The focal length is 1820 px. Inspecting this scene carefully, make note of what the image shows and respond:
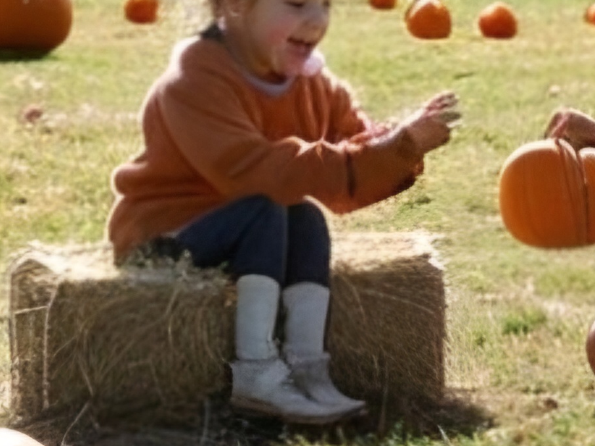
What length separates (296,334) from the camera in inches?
188

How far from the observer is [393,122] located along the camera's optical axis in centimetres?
518

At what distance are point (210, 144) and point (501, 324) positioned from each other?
139 cm

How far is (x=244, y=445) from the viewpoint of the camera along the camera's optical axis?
180 inches

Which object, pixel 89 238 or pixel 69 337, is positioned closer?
pixel 69 337

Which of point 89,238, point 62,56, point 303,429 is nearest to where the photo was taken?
point 303,429

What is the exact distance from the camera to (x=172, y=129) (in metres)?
4.82

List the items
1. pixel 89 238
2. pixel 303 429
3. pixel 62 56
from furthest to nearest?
1. pixel 62 56
2. pixel 89 238
3. pixel 303 429

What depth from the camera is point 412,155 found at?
4748 millimetres

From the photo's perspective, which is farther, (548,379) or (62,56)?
(62,56)

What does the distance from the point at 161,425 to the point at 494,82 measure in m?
6.82

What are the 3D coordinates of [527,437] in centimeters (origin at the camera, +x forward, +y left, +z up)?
(449, -57, -53)

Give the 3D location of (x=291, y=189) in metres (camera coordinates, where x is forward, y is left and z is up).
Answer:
(4.73, 0.02, 0.09)

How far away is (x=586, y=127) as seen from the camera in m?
4.87

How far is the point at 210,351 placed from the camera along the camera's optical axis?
15.7ft

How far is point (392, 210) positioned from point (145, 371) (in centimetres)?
284

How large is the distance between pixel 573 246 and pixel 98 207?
295 centimetres

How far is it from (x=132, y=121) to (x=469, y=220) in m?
3.07

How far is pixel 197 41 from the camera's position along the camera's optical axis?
4877mm

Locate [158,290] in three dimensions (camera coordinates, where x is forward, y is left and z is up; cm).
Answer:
(472, 36, -17)

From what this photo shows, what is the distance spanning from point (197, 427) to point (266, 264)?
0.46m

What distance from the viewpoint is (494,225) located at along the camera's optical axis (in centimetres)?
722
